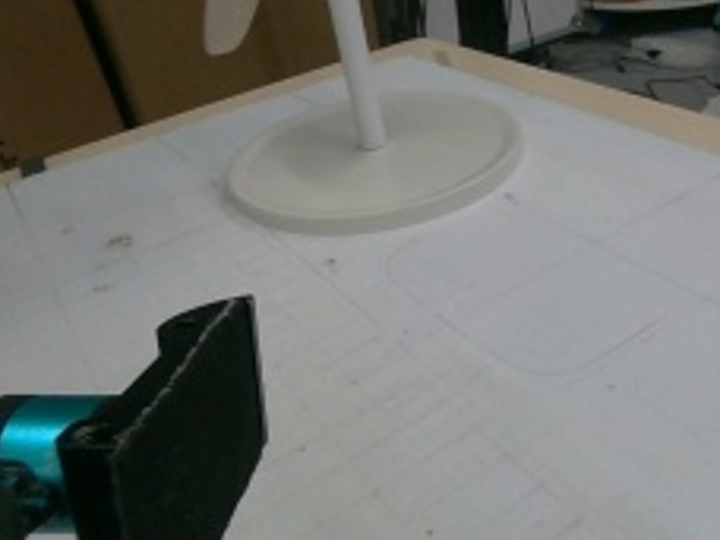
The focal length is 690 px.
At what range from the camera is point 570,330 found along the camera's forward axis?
0.307 meters

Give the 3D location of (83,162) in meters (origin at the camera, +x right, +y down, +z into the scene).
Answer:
(-0.227, -0.088, 0.610)

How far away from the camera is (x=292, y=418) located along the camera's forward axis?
0.969 feet

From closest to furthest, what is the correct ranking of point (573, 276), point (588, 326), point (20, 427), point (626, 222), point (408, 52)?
point (20, 427) < point (588, 326) < point (573, 276) < point (626, 222) < point (408, 52)

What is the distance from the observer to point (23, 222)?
1.725ft

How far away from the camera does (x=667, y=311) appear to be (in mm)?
305

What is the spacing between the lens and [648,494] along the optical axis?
0.737 feet

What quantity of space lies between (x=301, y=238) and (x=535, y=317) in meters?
0.166

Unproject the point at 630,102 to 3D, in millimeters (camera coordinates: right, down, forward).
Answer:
(213, -132, 525)

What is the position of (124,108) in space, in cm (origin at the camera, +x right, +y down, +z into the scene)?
(-54.3, -37.5, 171.2)

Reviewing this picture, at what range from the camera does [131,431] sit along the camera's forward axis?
6.9cm

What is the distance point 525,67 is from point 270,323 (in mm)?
408

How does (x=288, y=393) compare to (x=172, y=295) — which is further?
(x=172, y=295)

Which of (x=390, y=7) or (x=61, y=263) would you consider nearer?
(x=61, y=263)

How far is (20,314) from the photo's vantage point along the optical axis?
0.414 metres

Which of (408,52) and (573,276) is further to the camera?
(408,52)

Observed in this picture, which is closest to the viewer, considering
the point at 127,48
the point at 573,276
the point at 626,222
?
the point at 573,276

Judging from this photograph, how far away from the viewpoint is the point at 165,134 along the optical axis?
631 millimetres

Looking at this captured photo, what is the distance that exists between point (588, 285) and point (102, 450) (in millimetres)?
300

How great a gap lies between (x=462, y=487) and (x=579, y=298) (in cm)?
12.5

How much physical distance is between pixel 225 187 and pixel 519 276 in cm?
24.8

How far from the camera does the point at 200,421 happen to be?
0.273ft

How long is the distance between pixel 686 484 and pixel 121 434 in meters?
0.216
